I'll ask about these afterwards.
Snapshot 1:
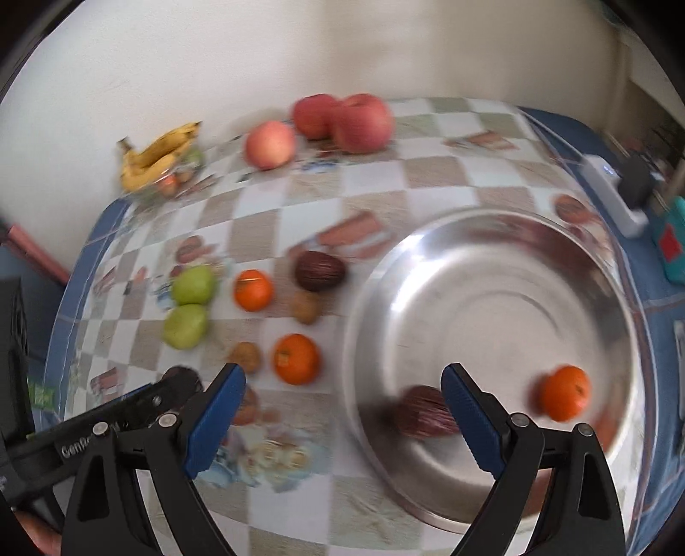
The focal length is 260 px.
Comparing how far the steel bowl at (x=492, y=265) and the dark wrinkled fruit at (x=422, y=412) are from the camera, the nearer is the dark wrinkled fruit.
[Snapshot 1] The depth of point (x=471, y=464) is thirteen centimetres.
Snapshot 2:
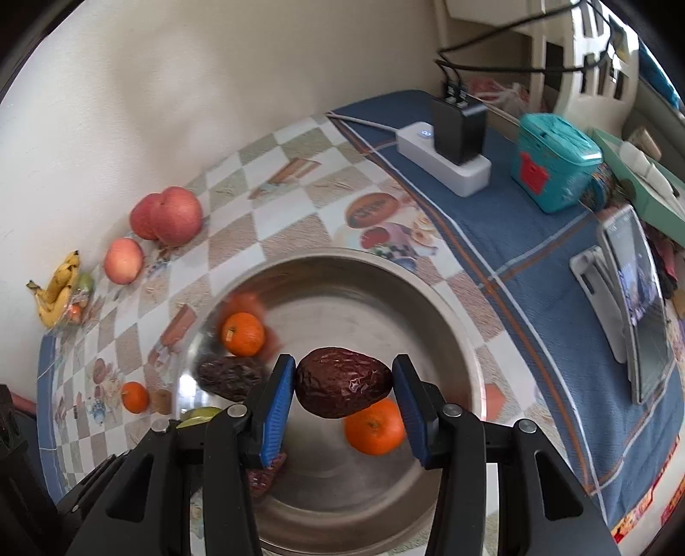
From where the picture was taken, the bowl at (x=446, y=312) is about fifteen centimetres away.
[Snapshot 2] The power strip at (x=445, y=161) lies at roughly twenty-two centimetres from the camera.
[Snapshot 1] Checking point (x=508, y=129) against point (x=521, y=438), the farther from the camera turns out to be point (x=508, y=129).
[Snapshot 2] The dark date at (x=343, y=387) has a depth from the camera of ten centimetres.
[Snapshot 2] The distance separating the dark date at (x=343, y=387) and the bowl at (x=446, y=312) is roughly nine centimetres.
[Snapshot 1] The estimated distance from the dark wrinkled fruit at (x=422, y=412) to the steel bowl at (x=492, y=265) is thirteen centimetres.
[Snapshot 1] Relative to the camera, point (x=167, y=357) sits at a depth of twenty-two centimetres.
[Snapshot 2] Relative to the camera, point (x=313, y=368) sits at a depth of ten centimetres.
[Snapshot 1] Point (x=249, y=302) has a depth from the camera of twenty centimetres.
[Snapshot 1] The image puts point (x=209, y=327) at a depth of twenty-two centimetres.
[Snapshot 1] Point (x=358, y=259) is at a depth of twenty-two centimetres.
